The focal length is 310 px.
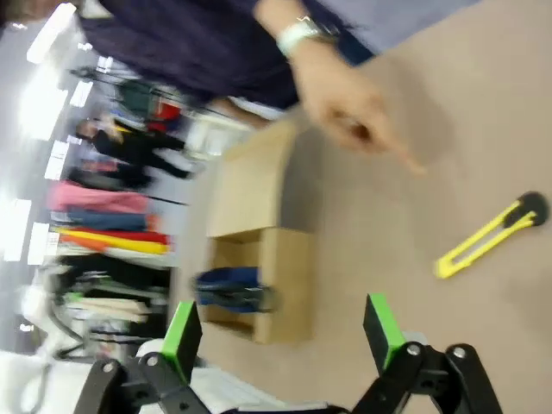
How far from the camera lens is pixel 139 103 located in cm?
364.8

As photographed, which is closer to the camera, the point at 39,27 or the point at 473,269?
the point at 473,269

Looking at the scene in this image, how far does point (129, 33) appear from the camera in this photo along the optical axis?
0.51 m

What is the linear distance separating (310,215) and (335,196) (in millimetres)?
65

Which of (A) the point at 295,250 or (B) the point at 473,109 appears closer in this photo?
(B) the point at 473,109

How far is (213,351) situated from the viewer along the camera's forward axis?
0.73m

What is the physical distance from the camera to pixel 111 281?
71.68 inches

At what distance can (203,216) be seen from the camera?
94.7 cm

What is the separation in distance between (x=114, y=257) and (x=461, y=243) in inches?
78.73

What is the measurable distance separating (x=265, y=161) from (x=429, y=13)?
134.0 cm

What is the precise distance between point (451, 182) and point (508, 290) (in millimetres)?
145

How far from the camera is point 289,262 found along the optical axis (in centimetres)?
48.2

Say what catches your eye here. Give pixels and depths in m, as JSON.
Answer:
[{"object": "knife", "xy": [487, 237], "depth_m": 0.283}]

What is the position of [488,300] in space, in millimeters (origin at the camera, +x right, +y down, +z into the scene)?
(224, 92, 268)

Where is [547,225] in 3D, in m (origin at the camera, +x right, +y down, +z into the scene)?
(0.270, 0.012, 0.228)

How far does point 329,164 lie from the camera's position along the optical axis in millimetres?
526

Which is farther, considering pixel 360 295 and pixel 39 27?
pixel 39 27

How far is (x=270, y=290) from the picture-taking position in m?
0.45
